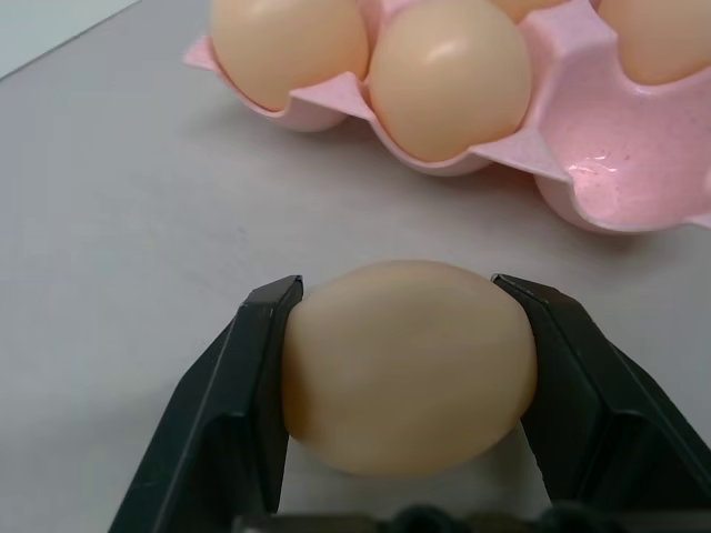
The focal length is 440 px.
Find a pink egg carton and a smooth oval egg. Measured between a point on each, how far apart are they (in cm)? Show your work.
Pink egg carton: at (616, 150), depth ≈ 10.8 cm
Smooth oval egg: at (450, 66), depth ≈ 8.5 cm
Difference across the image ≈ 4.7 cm
Depth difference = 10.8 − 8.5 = 2.3 cm
Straight-line distance = √(difference across the image² + depth difference²) = √(4.7² + 2.3²) = 5.2 cm
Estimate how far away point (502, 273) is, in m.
0.105
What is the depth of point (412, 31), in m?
0.088
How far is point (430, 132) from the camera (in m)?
0.093
